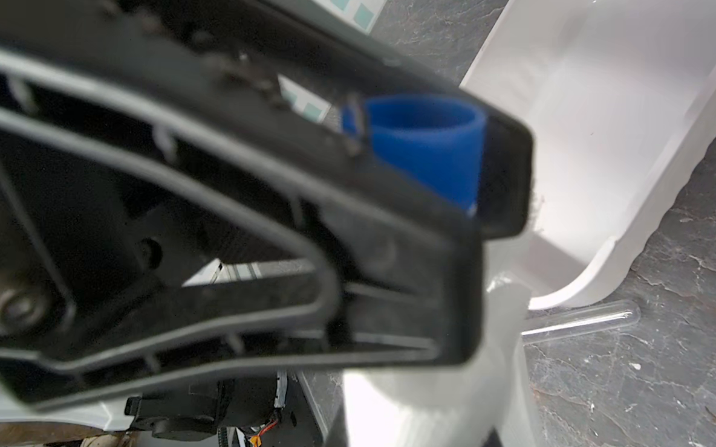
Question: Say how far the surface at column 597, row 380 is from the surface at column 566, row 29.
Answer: That's roughly 9.9 inches.

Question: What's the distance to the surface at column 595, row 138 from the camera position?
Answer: Estimated at 10.9 inches.

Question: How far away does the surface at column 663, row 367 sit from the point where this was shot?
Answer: Depth: 8.6 inches.

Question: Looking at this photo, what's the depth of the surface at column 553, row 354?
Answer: Its depth is about 10.6 inches.

